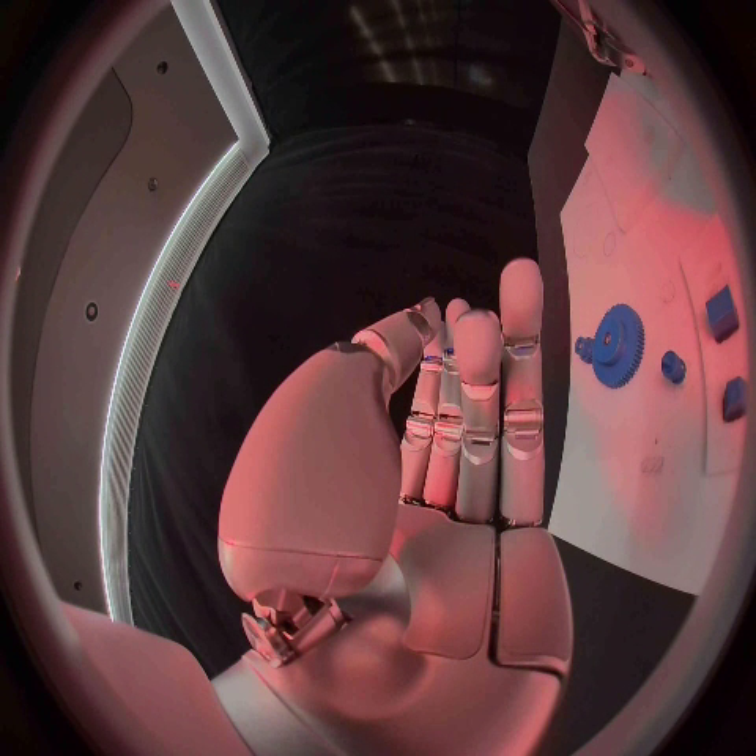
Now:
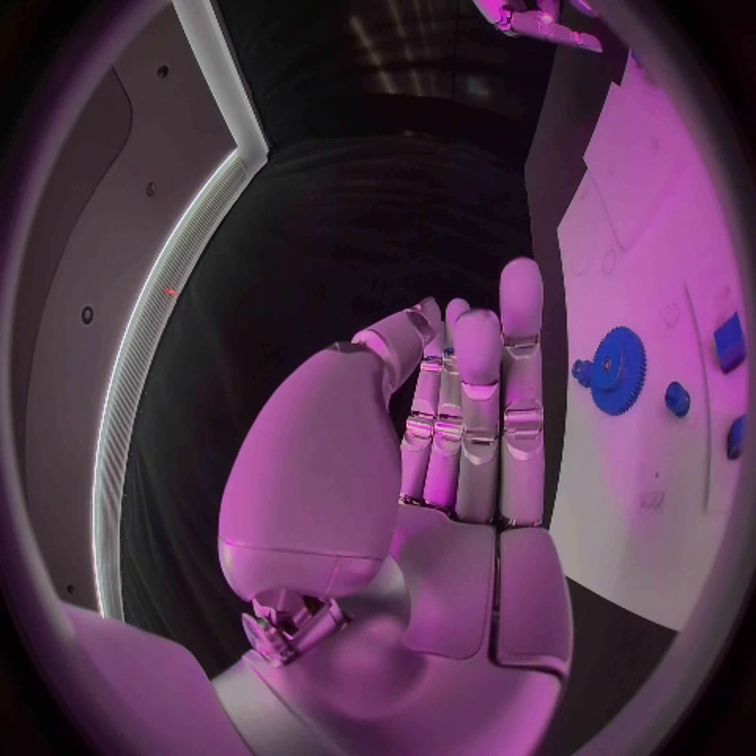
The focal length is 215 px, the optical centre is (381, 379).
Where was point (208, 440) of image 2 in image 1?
[216, 430]
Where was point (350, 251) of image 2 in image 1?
[354, 239]
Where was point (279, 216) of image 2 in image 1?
[282, 207]
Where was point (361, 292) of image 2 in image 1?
[366, 279]
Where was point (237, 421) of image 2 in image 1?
[244, 410]
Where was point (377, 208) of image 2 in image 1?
[380, 197]
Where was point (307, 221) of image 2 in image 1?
[311, 211]
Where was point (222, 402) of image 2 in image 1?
[229, 392]
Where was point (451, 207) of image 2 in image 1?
[454, 194]
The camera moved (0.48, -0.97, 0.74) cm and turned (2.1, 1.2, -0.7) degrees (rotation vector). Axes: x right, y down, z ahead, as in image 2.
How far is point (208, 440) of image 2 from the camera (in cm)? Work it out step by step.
Match in image 1: (216, 430)
Lens distortion: too large to triangulate
Depth by eye ≈ 63.8 cm
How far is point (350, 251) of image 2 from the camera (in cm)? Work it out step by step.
Match in image 1: (354, 239)
Lens distortion: too large to triangulate
Depth by eye ≈ 70.5 cm
